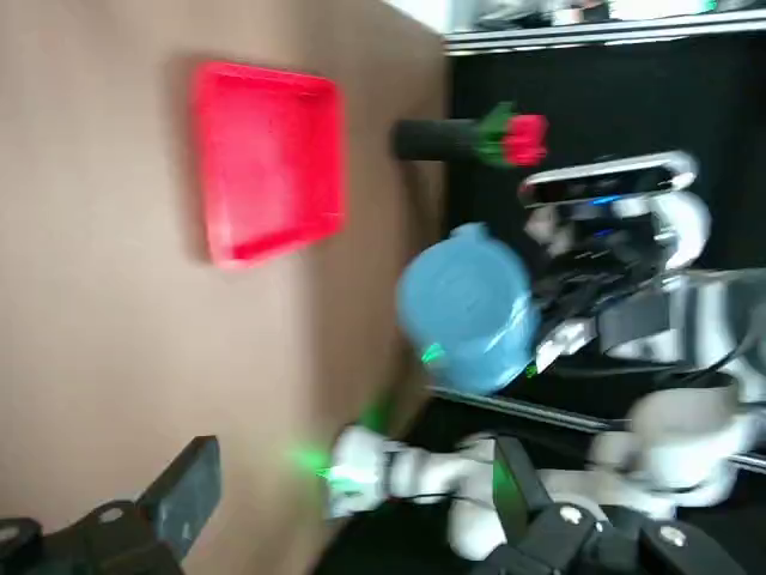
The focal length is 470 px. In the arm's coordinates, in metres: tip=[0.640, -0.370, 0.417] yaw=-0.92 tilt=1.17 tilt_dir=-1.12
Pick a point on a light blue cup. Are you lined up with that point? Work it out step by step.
Light blue cup: at (467, 312)
Spot straight below the gripper: left of the image
Gap right in the image ≈ 0.178 m
Gap up in the image ≈ -0.014 m
Image right, in the arm's axes = (cos(yaw), sin(yaw)) = (cos(-0.92), sin(-0.92)) = (0.606, -0.796)
Image up, in the arm's axes = (-sin(yaw), cos(yaw)) = (0.796, 0.606)
Move = gap right × image right + gap up × image up = 0.178 × (0.606, -0.796) + (-0.014) × (0.796, 0.606) = (0.097, -0.150) m
Goal = tip + move = (0.640, -0.370) + (0.097, -0.150) = (0.737, -0.520) m
Distance to move = √(0.097² + (-0.150)²) = 0.179 m
Lined up (within 0.02 m)? 0.179 ≥ 0.02, so no
